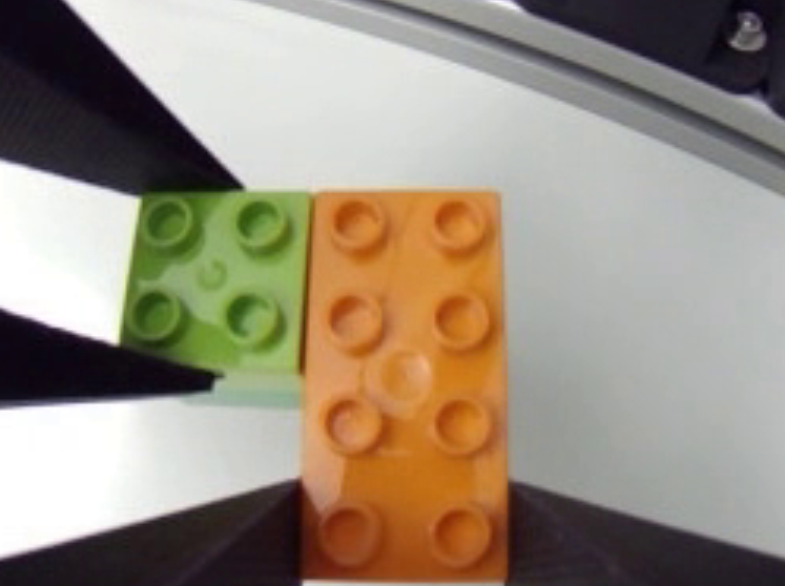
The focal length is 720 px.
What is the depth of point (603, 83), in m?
0.214
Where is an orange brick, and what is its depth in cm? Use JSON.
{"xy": [408, 363], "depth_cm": 11.3}
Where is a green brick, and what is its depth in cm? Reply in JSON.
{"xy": [219, 250], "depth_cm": 12.0}
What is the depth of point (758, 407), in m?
0.199
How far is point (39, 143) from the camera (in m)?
0.111
